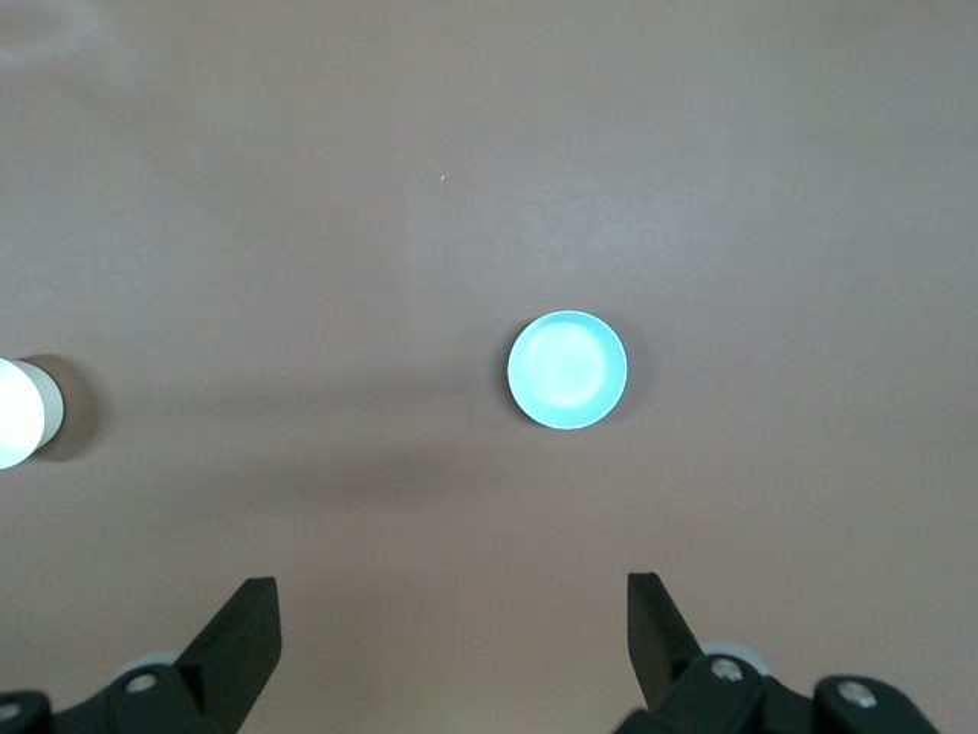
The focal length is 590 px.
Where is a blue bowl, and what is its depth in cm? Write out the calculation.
Pixel: (569, 366)
Edges: (508, 370), (625, 370)
Size in pixels = 625 - 508 = 117 px
Physical size ≈ 12.2 cm
Depth = focal length · physical size / size in pixels = 590 · 12.2 / 117 = 61.5 cm
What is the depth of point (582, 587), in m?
0.672
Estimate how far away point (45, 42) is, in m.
0.609
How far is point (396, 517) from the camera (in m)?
0.666
